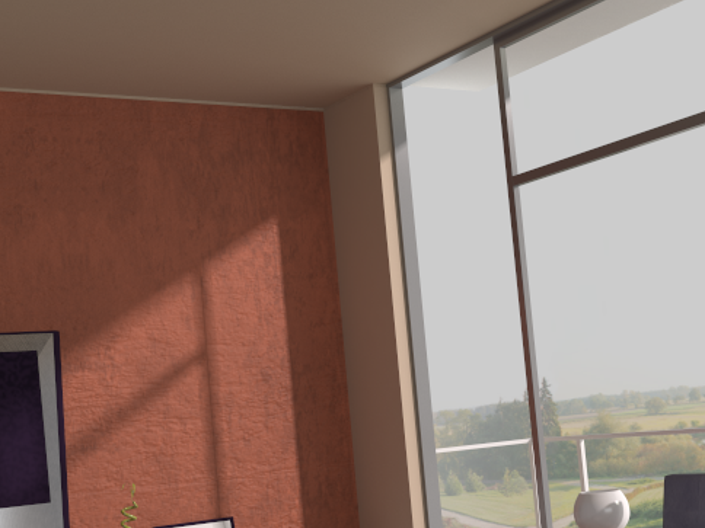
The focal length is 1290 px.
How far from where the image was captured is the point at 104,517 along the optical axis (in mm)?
6758

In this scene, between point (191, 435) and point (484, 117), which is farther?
point (484, 117)

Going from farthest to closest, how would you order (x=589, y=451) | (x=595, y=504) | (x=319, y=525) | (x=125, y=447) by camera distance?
(x=589, y=451)
(x=319, y=525)
(x=125, y=447)
(x=595, y=504)

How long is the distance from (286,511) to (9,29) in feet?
9.90

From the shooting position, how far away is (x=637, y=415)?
2331cm

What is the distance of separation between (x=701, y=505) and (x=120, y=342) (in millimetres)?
3418

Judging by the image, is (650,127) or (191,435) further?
(650,127)

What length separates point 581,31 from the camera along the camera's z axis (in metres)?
6.62

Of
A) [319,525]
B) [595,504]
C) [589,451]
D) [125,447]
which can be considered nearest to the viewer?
[595,504]

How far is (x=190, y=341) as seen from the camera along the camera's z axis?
7.15m

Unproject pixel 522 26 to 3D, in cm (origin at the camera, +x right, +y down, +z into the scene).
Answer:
(84, -117, 636)

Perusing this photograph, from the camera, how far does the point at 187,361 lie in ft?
23.4

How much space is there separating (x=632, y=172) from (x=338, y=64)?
17.7m

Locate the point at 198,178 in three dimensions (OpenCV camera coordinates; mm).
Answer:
(-854, -478, 7326)

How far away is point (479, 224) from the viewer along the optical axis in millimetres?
24168

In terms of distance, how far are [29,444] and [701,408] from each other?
18.8m

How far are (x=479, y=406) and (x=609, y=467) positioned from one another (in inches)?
104

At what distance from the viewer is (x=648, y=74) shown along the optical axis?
2396 centimetres

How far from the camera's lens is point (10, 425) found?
618 cm

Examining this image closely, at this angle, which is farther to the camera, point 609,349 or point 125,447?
point 609,349

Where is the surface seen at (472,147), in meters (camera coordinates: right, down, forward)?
(2.27, -2.19, 24.36)

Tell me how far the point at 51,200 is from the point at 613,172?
59.8 feet

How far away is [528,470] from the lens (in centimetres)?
2354
